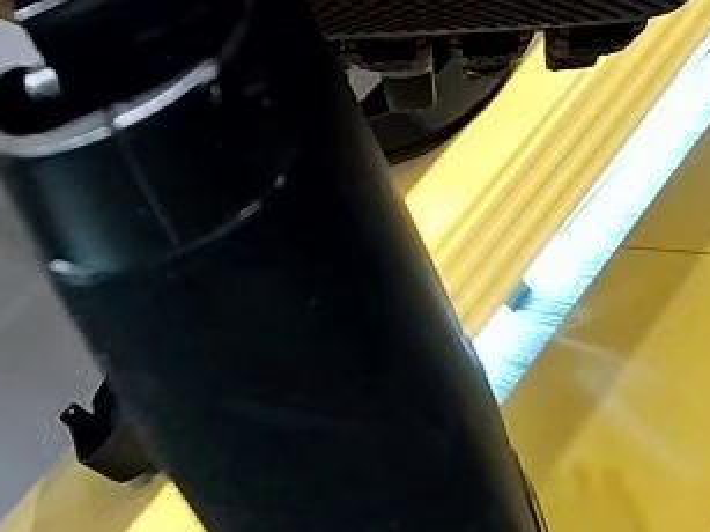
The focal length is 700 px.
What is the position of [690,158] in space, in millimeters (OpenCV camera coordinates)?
(400, -130, 801)

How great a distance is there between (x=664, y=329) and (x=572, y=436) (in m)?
0.134

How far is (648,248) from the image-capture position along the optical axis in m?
0.749

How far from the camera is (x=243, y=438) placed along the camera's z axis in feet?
0.215

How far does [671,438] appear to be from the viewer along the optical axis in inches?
22.28

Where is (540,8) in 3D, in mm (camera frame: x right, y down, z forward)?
(18, -25, 64)

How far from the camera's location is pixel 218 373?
0.062 m

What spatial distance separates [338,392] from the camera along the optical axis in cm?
6.4

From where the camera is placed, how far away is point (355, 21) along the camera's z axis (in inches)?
2.64

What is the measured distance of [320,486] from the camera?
0.224ft

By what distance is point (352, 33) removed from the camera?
0.230ft

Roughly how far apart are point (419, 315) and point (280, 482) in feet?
0.066

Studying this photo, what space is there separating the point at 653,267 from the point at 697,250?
0.164ft

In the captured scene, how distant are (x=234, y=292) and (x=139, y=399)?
15mm

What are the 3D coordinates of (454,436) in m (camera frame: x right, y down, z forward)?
(0.010, 0.017, 0.070)

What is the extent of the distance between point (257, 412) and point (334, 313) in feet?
0.037

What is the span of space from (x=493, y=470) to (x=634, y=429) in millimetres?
586

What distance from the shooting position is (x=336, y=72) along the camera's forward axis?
0.062m
